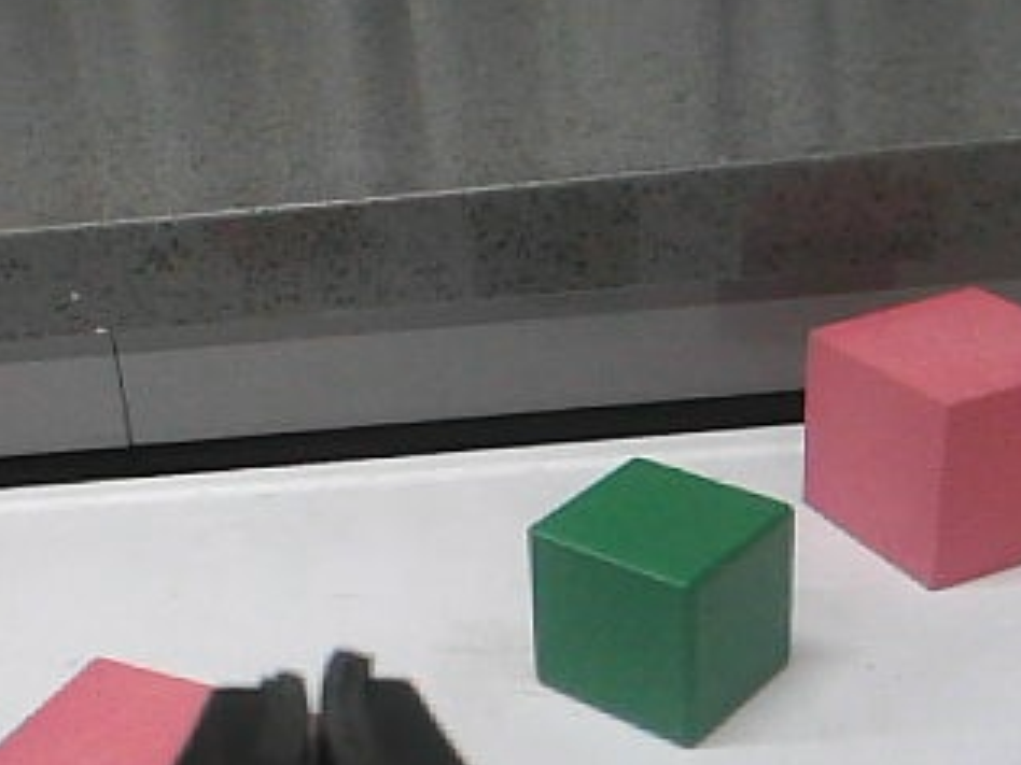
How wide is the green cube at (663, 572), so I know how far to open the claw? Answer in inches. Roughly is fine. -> 3
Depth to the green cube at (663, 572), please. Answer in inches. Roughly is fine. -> 15
